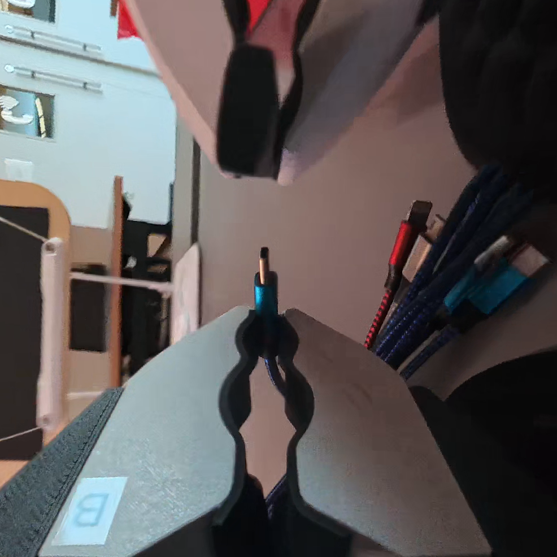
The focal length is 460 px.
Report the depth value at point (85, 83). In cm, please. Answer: About 486.5 centimetres.
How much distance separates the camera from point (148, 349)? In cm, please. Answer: About 202.0 centimetres.
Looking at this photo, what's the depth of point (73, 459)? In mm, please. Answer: About 74 millimetres.
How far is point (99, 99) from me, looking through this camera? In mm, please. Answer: About 4894 millimetres.
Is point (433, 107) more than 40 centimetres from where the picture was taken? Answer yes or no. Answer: No.
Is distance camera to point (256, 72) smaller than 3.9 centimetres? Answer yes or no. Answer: No.
